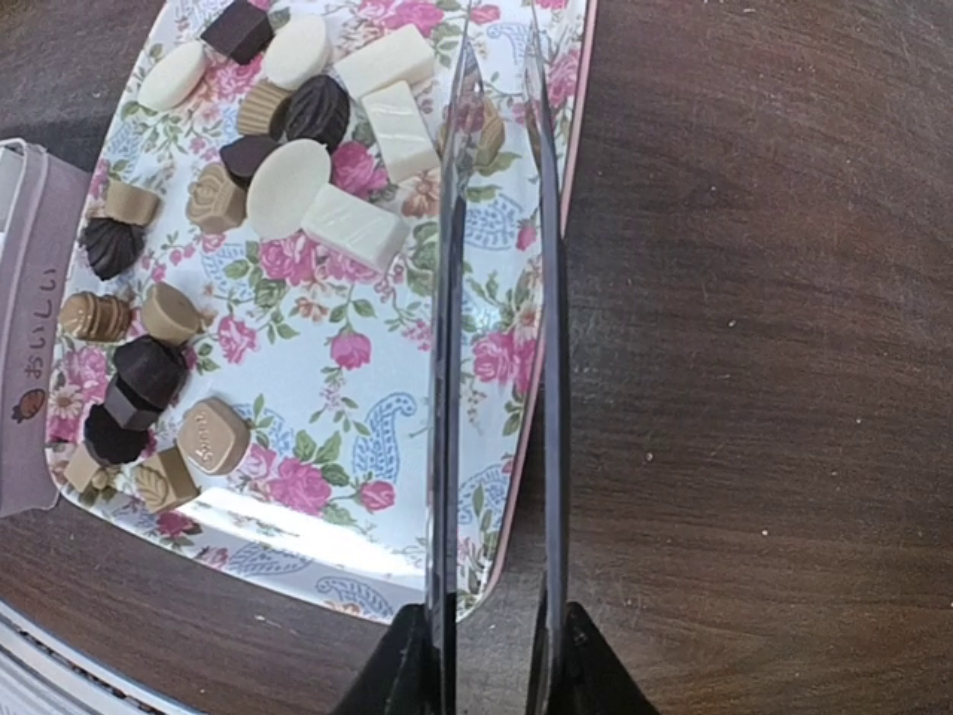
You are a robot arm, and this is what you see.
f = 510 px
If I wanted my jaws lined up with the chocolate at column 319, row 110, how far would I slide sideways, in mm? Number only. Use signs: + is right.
-65
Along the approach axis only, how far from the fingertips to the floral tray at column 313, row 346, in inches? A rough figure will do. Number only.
4
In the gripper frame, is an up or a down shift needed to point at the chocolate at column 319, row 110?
up
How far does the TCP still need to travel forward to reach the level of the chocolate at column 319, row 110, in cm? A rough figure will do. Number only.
13
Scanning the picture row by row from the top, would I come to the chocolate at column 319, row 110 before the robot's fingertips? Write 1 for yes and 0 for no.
1
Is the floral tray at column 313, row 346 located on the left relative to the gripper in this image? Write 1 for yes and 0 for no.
1
